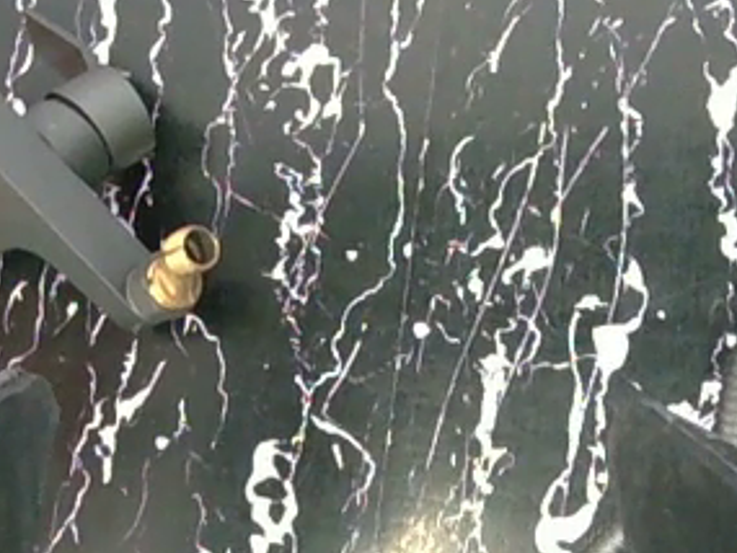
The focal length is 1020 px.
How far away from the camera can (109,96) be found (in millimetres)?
483

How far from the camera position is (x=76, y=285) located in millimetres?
466

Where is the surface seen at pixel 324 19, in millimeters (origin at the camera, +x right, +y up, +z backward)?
(-22, 125, -494)

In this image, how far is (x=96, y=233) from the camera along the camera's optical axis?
0.451 meters

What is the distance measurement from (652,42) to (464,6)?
0.088 m

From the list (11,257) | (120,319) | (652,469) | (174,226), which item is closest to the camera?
(652,469)

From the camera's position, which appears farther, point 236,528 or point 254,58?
point 254,58

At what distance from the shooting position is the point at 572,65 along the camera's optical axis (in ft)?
1.440

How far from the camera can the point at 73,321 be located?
0.509 metres

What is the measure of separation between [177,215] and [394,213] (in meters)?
0.115

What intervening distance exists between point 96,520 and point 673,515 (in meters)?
0.401

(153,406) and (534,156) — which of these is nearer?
(534,156)

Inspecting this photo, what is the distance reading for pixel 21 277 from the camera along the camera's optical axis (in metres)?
0.530

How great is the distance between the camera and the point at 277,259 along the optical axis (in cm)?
47.2

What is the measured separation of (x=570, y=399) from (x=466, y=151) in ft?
0.389

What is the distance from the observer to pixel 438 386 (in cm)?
42.8

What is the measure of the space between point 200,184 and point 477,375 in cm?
17.3

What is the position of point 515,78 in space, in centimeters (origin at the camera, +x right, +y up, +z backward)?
(6.4, 8.6, -44.7)

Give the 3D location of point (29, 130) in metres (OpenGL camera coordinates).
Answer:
(-0.149, 0.064, -0.441)

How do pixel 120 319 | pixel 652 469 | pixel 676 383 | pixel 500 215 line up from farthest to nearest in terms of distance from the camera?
1. pixel 120 319
2. pixel 500 215
3. pixel 676 383
4. pixel 652 469

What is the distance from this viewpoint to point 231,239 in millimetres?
484

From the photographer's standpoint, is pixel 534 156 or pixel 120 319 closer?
pixel 534 156

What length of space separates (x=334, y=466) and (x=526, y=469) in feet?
0.274
